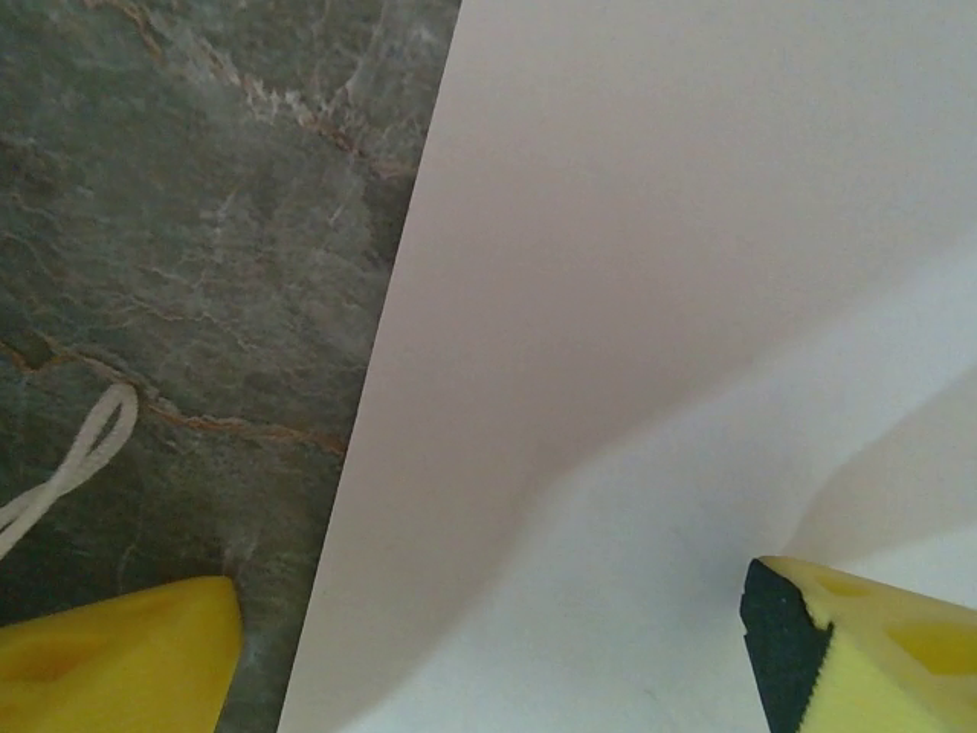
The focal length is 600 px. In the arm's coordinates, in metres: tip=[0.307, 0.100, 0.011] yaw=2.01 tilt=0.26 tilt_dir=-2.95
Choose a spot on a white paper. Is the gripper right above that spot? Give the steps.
White paper: pixel (677, 350)
Spot straight below the gripper: (487, 582)
Offset right in the image ≈ 0.028 m
Offset up in the image ≈ 0.036 m
Image right, in the arm's axes = (cos(yaw), sin(yaw)) = (cos(2.01), sin(2.01)) = (-0.425, 0.905)
Image up, in the arm's axes = (-sin(yaw), cos(yaw)) = (-0.905, -0.425)
Move = offset right * image right + offset up * image up = 0.028 * (-0.425, 0.905) + 0.036 * (-0.905, -0.425) = (-0.044, 0.010) m
Goal = tip + move = (0.307, 0.100) + (-0.044, 0.010) = (0.263, 0.110) m
Distance to move = sqrt((-0.044)^2 + 0.010^2) = 0.045 m
Lined up (within 0.02 m)? 0.045 >= 0.02, so no
